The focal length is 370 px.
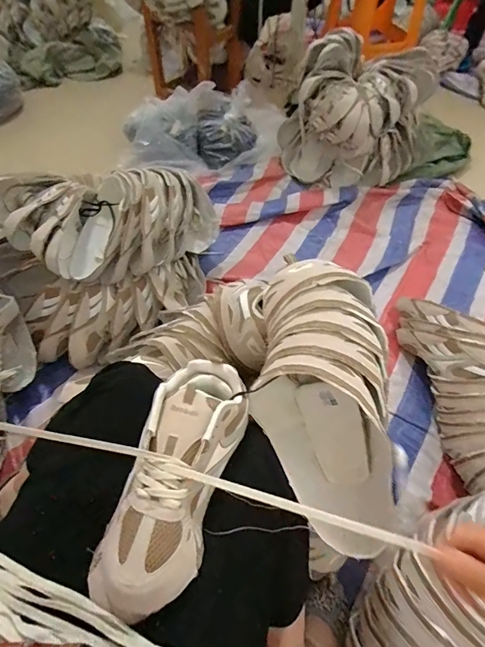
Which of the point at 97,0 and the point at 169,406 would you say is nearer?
the point at 169,406

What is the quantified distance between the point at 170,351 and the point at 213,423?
0.227 metres

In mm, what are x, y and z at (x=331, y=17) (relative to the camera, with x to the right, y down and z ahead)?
(398, -1360, 1630)

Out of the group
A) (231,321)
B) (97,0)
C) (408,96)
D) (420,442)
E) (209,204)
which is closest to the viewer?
(231,321)

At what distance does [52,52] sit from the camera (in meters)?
1.552

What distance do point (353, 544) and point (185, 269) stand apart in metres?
0.650

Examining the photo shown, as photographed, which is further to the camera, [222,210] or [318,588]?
[222,210]

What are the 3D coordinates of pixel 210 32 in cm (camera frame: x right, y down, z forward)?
(-11.6, -105.2, 132.4)

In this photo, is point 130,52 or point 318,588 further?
point 130,52

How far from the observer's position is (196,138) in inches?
48.80

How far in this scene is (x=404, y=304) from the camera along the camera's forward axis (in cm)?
88.5

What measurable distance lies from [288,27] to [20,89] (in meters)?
1.131

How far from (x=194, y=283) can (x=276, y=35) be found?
1.348m

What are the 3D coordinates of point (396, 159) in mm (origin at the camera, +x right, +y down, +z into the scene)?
(502, -534, 1194)

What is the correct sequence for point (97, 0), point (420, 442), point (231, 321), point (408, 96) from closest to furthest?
point (231, 321), point (420, 442), point (408, 96), point (97, 0)

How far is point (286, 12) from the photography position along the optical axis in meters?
1.418

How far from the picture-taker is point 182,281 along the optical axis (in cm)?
89.0

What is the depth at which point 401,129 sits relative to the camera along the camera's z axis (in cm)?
118.9

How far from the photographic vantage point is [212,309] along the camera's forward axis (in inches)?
24.07

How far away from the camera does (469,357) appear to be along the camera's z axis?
71.7 centimetres

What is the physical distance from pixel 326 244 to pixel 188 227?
0.433 metres

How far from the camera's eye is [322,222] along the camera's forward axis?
1130 millimetres

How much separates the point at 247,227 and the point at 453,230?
620mm
